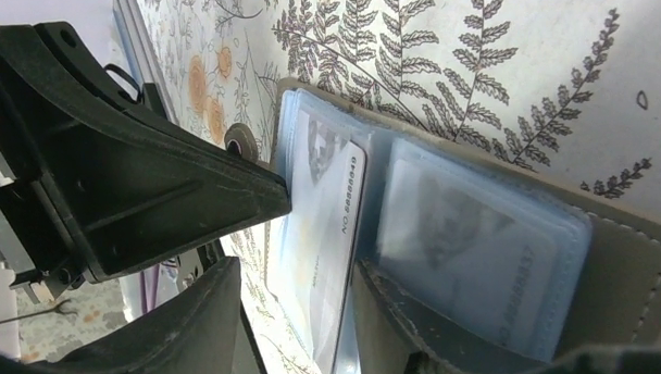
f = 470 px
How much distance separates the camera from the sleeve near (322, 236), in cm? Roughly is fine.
17 centimeters, roughly.
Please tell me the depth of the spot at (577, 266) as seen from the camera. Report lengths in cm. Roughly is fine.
I'd say 10 centimeters.
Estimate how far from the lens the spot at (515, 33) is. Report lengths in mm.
It's about 109 millimeters away.
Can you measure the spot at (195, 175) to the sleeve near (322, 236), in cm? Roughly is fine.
It comes to 6 centimeters.
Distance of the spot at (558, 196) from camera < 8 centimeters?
No
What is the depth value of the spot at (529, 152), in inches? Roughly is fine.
Depth: 4 inches.
